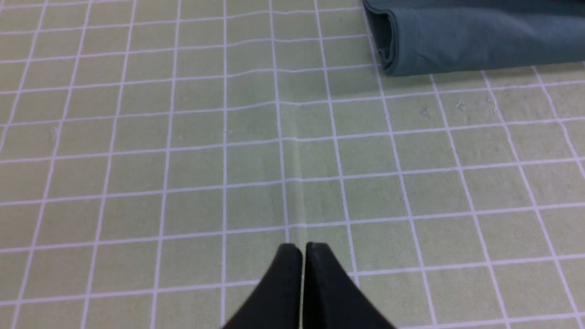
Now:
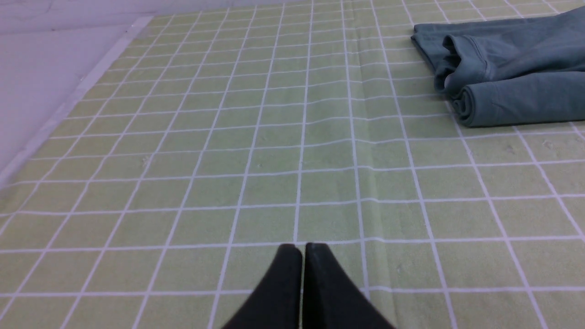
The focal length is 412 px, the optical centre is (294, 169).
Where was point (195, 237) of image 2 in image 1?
[125, 230]
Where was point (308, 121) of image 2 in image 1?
[229, 73]
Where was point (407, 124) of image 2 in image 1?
[331, 79]
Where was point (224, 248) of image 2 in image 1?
[155, 242]
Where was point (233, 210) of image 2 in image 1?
[159, 195]
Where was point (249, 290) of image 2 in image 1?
[185, 287]
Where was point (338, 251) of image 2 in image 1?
[265, 238]
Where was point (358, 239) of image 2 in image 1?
[283, 226]
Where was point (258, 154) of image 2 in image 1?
[179, 120]
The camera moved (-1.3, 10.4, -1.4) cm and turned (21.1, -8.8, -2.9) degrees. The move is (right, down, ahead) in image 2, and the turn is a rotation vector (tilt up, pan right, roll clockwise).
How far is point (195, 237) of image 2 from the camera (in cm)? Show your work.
Same point in image 1: (125, 230)
Lens distortion: small
With the camera's turn undone = (125, 230) rotated by (-21.1, 8.8, 2.9) degrees = (172, 386)
Disparity in y = 386 - 237 = 149 px
Pixels from centre = 386 - 169 = 217 px
Depth = (focal length × move down - pixels from centre × move ahead) / disparity = (412 × 10.4 - 217 × (-1.4)) / 149 = (4284.8 - (-303.8)) / 149 = 4588.6 / 149 = 30.8 cm
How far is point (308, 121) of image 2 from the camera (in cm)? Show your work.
Same point in image 1: (229, 73)
Lens distortion: small
With the camera's turn undone = (229, 73) rotated by (-21.1, 8.8, 2.9) degrees = (295, 226)
Disparity in y = 226 - 121 = 105 px
Pixels from centre = 226 - 169 = 57 px
Depth = (focal length × move down - pixels from centre × move ahead) / disparity = (412 × 10.4 - 57 × (-1.4)) / 105 = (4284.8 - (-79.8)) / 105 = 4364.6 / 105 = 41.6 cm
